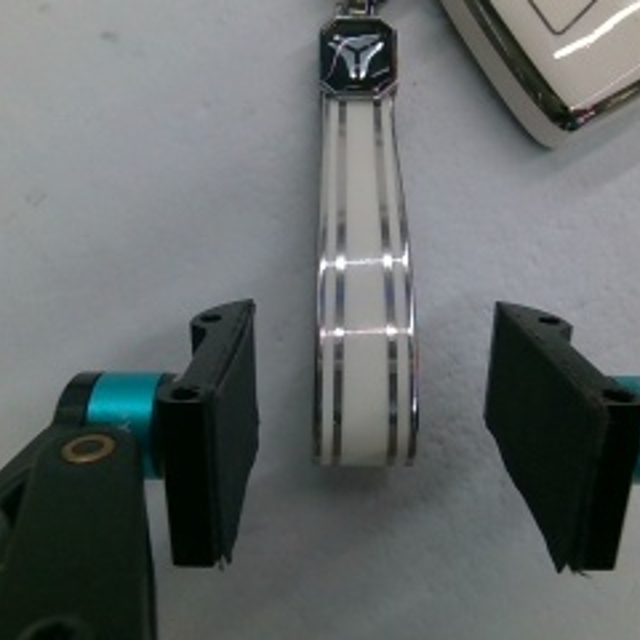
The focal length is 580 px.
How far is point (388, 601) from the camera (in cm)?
11.4
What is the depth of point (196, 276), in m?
0.12
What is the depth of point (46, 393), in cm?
11.9
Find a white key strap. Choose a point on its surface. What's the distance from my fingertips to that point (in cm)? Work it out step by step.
Where the fingertips would meet: at (367, 358), depth ~ 11.4 cm
White key strap: at (361, 281), depth ~ 10.5 cm
Ahead = object depth - fingertip depth = 10.5 - 11.4 = -0.9 cm
Right of the fingertips ~ -0.2 cm
Down from the fingertips ~ -1.4 cm
Straight-line distance = sqrt(ahead**2 + right**2 + down**2) = sqrt((-0.9)**2 + (-0.2)**2 + (-1.4)**2) = 1.7 cm
